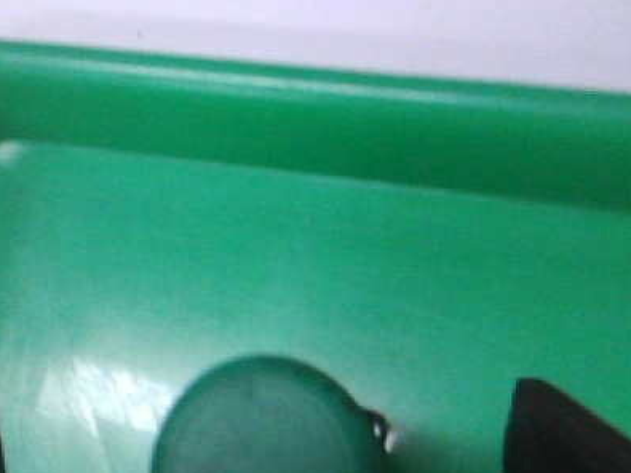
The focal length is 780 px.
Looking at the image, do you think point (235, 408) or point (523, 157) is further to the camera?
point (523, 157)

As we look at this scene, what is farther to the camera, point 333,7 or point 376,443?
point 333,7

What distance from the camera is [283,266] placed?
0.723ft

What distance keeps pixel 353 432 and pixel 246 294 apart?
0.09 metres

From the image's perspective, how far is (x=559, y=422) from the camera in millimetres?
102

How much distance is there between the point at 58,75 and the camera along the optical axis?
0.22 metres

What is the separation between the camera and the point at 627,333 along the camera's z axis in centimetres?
20.7

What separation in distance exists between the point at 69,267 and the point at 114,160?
35mm

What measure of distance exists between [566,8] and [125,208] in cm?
14.0

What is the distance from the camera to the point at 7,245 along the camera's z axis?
22.9 centimetres

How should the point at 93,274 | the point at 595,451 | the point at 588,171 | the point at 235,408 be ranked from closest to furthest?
the point at 595,451 < the point at 235,408 < the point at 588,171 < the point at 93,274

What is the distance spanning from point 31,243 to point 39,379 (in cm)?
4.1

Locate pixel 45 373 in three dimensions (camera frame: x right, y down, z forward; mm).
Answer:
(-76, 39, 217)

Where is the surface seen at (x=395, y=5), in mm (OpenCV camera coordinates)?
(24, -69, 240)

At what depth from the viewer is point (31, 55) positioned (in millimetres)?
218

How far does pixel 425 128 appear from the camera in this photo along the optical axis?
20.3 centimetres

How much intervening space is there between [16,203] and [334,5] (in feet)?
0.38

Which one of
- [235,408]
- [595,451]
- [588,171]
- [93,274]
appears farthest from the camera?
[93,274]

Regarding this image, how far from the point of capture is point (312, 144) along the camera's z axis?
216mm

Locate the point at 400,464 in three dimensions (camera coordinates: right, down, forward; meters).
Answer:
(0.021, 0.058, 0.202)

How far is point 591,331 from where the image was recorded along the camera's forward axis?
8.20 inches

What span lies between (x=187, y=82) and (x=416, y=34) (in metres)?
0.07

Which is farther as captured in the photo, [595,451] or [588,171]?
[588,171]
